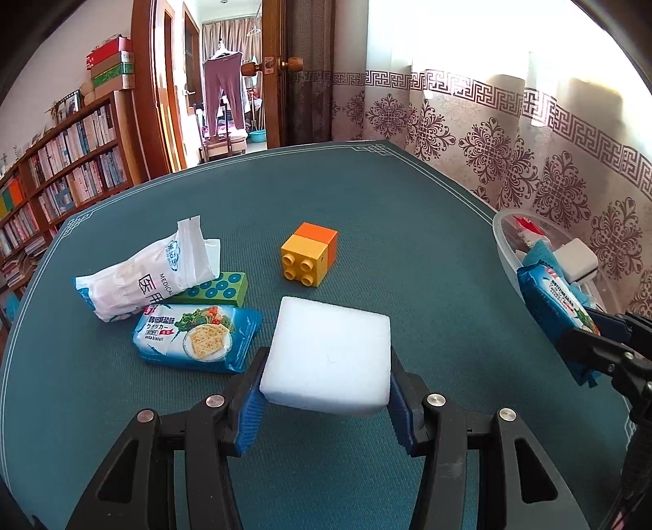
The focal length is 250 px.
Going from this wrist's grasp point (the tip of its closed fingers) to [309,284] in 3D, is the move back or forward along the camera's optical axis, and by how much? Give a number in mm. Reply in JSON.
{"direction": "forward", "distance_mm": 68}

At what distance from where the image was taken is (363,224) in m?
0.27

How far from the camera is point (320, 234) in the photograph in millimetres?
199

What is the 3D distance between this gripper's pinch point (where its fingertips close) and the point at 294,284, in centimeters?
8.7

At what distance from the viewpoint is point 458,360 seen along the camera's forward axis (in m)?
0.16

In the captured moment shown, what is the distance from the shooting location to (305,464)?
11.3 cm

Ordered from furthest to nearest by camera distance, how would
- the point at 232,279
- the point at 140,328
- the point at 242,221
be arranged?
the point at 242,221, the point at 232,279, the point at 140,328

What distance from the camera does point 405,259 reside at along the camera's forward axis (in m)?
0.23

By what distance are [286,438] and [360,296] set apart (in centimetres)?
11.9

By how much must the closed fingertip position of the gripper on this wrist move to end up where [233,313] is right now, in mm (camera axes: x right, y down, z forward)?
(-62, -17, 26)

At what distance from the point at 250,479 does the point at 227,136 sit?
3.21 m

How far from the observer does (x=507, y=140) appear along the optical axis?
0.32 m

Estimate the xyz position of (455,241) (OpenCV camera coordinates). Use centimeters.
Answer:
(14.4, -5.2, 25.5)

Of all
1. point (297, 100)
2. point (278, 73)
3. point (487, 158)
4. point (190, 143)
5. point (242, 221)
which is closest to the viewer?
point (242, 221)

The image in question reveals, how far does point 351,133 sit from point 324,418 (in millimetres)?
898

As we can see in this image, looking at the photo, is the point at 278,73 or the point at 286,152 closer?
the point at 286,152

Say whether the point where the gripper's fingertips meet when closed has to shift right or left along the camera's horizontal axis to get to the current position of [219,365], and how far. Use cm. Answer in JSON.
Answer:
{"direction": "left", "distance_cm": 6.5}

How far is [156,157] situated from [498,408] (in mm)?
1614

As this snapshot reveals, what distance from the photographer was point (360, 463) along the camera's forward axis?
0.11m

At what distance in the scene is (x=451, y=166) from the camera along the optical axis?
0.43 meters

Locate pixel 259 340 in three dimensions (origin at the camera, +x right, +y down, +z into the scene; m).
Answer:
(-0.048, 0.037, 0.168)

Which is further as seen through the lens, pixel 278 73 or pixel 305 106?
pixel 305 106

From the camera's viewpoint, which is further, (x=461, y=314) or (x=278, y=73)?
(x=278, y=73)

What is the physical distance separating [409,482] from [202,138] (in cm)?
337.8

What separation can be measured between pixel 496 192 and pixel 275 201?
1.426 ft

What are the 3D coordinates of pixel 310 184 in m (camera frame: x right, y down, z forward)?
(-0.024, -0.145, 0.333)

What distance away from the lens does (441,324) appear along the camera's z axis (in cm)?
17.9
